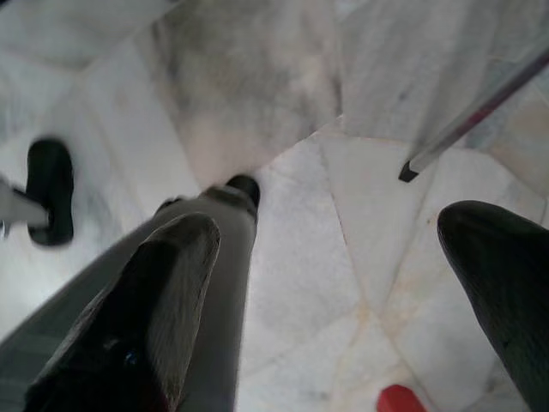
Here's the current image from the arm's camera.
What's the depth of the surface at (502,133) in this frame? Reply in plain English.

About 61.4 cm.

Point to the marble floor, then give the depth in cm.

(283,112), 58.2 cm

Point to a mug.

There isn't a mug in this view.

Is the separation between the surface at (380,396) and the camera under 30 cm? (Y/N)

N

